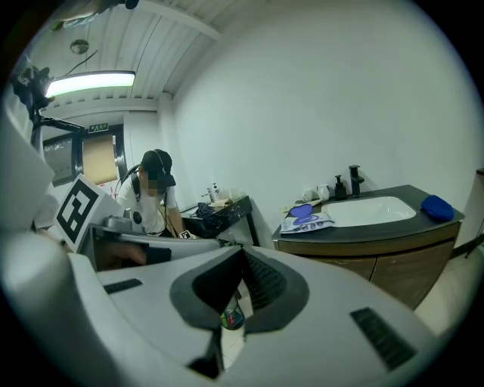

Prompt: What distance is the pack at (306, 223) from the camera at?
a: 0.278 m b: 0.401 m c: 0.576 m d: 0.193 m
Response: b: 0.401 m

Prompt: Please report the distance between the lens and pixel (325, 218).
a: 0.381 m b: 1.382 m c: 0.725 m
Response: a: 0.381 m

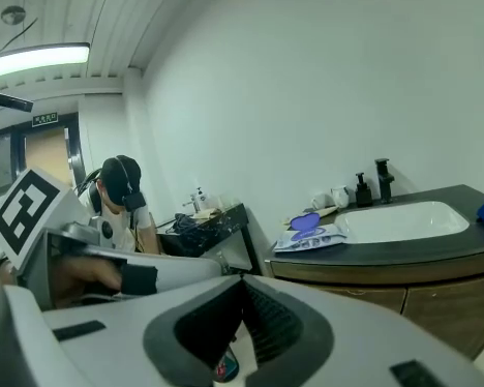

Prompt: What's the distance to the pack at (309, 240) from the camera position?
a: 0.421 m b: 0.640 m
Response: a: 0.421 m

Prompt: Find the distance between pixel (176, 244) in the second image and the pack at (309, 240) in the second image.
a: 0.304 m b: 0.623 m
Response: b: 0.623 m

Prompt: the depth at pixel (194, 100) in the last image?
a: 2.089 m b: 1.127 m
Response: b: 1.127 m

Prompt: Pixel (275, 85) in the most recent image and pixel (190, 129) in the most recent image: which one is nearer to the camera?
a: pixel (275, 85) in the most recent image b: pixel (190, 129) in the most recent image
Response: a: pixel (275, 85) in the most recent image

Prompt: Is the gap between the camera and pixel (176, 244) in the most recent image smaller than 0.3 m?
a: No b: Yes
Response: a: No

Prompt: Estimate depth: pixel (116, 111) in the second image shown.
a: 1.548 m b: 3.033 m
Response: a: 1.548 m

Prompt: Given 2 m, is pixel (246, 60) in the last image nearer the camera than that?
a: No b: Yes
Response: b: Yes

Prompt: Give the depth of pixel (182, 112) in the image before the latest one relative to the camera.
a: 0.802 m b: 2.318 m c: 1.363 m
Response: c: 1.363 m

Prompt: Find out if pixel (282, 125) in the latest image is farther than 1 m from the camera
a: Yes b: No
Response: b: No

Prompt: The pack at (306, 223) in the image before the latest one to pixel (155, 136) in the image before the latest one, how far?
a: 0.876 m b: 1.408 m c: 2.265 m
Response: c: 2.265 m

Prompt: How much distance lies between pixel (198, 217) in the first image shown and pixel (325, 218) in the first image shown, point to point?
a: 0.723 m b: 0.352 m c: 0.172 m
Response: a: 0.723 m

